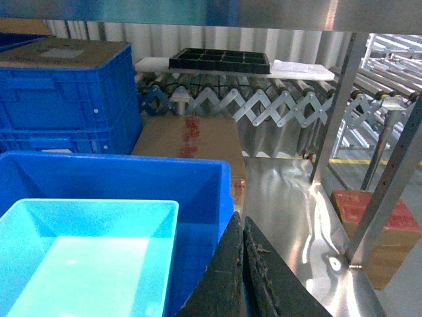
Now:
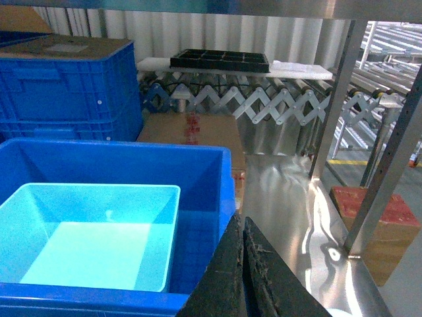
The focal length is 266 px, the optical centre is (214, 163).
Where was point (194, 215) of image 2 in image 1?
[193, 228]
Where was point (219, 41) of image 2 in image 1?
[219, 38]
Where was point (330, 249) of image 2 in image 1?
[330, 259]
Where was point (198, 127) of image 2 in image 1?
[197, 131]
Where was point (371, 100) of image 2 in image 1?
[374, 101]
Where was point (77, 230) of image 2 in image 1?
[74, 244]
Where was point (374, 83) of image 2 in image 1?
[377, 84]
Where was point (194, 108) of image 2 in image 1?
[193, 111]
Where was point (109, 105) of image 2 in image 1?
[105, 114]
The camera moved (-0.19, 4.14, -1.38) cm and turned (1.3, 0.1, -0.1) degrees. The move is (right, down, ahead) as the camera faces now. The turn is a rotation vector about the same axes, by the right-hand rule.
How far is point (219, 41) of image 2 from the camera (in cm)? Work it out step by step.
In image 1: (219, 38)
Lens distortion: small
With the camera's turn undone = (219, 38) rotated by (-1.3, -0.1, 0.1) degrees = (219, 45)
Shift in y = 45 - 41 = 4 px, too small to triangulate
Depth by eye ≈ 163.0 cm
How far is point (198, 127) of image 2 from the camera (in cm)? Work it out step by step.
In image 1: (197, 131)
Lens distortion: small
With the camera's turn undone = (197, 131) rotated by (-1.3, -0.1, 0.1) degrees = (197, 137)
Shift in y = 137 - 127 = 10 px
Pixels from centre = 137 - 163 = -26 px
Depth = (focal length * move down - pixels from centre * move ahead) / shift = (266 * 4.14 - (-26) * (-1.38)) / 10 = (1101.24 - 35.88) / 10 = 1065.36 / 10 = 106.5 cm
